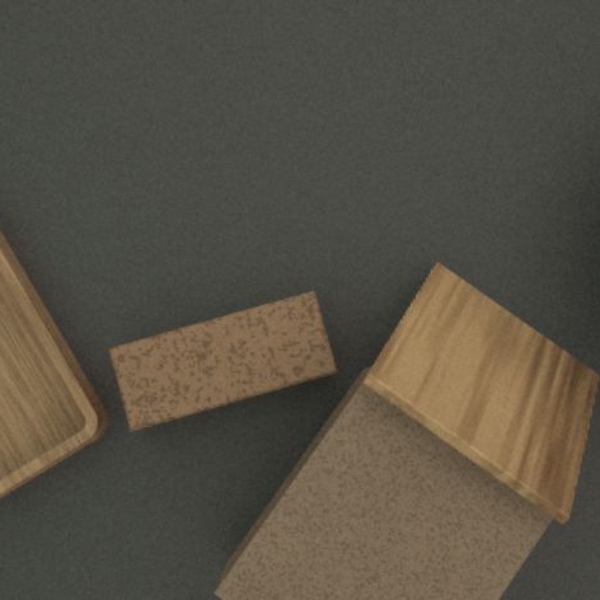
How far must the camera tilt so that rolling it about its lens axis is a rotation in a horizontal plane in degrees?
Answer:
6 deg
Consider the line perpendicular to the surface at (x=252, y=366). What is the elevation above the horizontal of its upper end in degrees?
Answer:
90 deg
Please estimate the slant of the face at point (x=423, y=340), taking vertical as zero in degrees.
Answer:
42 deg
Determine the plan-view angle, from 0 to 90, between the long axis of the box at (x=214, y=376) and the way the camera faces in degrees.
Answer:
72 deg
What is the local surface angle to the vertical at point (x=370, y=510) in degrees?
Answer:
90 deg
